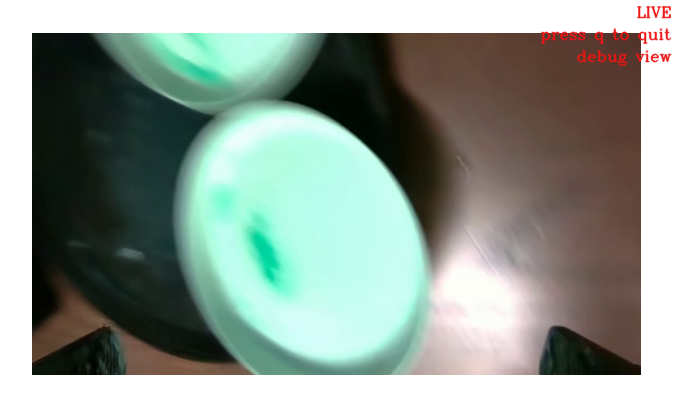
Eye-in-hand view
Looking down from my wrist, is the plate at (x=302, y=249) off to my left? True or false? True.
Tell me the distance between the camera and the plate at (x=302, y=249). 27.2 centimetres.
